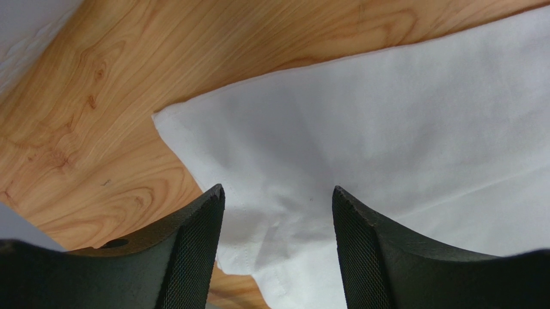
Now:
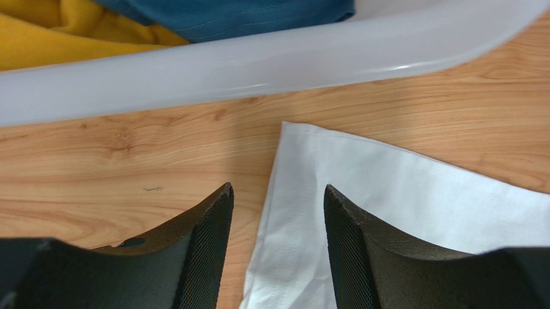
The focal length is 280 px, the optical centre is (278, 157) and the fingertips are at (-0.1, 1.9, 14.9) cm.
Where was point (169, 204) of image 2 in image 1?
[124, 188]
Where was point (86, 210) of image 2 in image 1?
[85, 212]
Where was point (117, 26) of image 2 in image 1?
out of view
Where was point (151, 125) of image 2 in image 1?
[61, 137]
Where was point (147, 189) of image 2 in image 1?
[102, 184]
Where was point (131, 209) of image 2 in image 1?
[108, 201]
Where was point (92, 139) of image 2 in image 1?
[43, 165]
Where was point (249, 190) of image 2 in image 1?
[163, 154]
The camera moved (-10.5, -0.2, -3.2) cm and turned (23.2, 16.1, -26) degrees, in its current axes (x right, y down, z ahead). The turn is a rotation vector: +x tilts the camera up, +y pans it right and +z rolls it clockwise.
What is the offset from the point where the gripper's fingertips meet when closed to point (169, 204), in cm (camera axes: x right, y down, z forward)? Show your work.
Match in image 1: (124, 188)
Lens distortion: small
With the camera's turn undone = (124, 188) rotated by (-23.2, -16.1, 26) degrees = (-49, 211)
Shift in x = -49 - 169 = -218 px
Pixels from centre = -49 - 278 = -327 px
Depth = (focal length * move right - pixels from centre * move ahead) / shift = (280 * (-10.5) - (-327) * (-3.2)) / (-218) = (-2940 - 1046.4) / (-218) = -3986.4 / (-218) = 18.3 cm
Right of the camera = (x - centre x) * depth / focal length = (169 - 278) * 18.3 / 280 = -7.1 cm
Down from the camera = (y - centre y) * depth / focal length = (204 - 157) * 18.3 / 280 = 3.1 cm
Offset = (right, down, depth) - fingertips = (-7.1, 3.1, 18.3) - (-0.1, 1.9, 14.9) = (-7.0, 1.2, 3.4) cm
Would closing now pinch that exact spot? no
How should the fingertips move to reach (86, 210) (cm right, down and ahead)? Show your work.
Match in image 1: (85, 212)
Lens distortion: small
With the camera's turn undone = (85, 212) rotated by (-23.2, -16.1, 26) degrees = (-141, 218)
Shift in x = -141 - 86 = -227 px
Pixels from centre = -141 - 278 = -419 px
Depth = (focal length * move right - pixels from centre * move ahead) / shift = (280 * (-10.5) - (-419) * (-3.2)) / (-227) = (-2940 - 1340.8) / (-227) = -4280.8 / (-227) = 18.9 cm
Right of the camera ≈ -13.2 cm
Down from the camera ≈ 3.6 cm
Offset = (right, down, depth) - fingertips = (-13.2, 3.6, 18.9) - (-0.1, 1.9, 14.9) = (-13.1, 1.7, 4.0) cm
Would closing now pinch that exact spot? no
